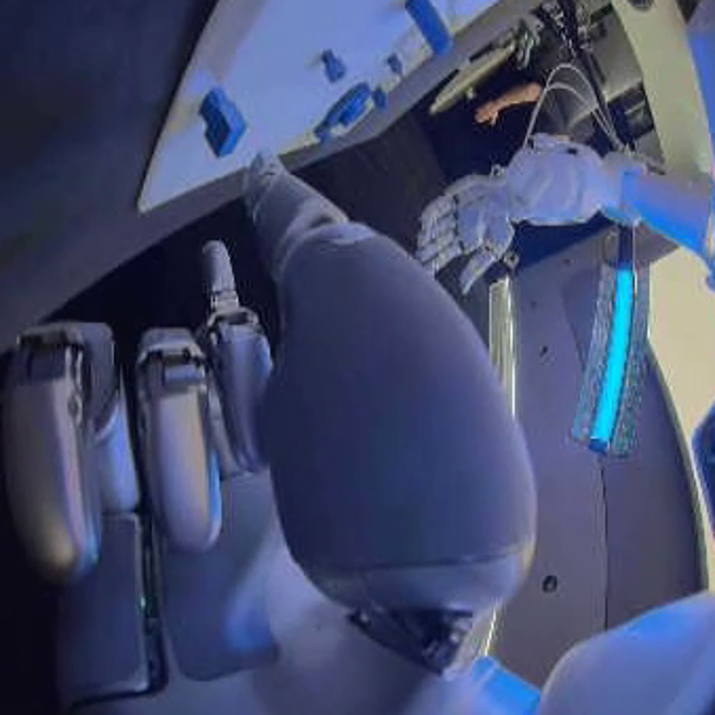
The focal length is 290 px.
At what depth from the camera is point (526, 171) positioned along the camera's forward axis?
0.344 meters

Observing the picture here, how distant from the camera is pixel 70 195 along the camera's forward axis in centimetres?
8.0

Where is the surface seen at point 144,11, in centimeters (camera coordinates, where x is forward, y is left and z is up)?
(4.3, 6.2, 8.6)

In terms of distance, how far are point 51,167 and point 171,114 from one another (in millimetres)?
60

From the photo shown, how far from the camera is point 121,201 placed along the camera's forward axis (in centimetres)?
12.3

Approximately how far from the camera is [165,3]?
4.6 cm

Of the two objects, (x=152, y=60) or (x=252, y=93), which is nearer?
(x=152, y=60)

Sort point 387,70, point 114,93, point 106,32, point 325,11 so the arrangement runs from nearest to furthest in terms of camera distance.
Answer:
point 106,32, point 114,93, point 325,11, point 387,70

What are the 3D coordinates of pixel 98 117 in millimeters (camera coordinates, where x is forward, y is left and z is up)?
(62, 98, 73)

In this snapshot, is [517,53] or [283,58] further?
[517,53]

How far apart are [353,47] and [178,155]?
0.425 feet

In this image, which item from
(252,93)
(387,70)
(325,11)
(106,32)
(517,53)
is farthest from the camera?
(517,53)

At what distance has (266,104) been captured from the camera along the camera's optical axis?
14.5 cm

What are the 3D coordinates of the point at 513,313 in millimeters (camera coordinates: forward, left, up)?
(2373, -1391, 265)

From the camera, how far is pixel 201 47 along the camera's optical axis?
0.071 metres

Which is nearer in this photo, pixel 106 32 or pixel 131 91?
pixel 106 32

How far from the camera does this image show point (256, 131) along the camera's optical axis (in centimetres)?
17.8

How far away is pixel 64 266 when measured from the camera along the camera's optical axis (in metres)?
0.120

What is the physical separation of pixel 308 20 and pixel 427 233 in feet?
1.168

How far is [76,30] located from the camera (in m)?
0.029

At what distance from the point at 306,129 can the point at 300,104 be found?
0.092 meters

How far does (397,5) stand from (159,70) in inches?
5.62

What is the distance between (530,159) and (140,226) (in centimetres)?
48.6
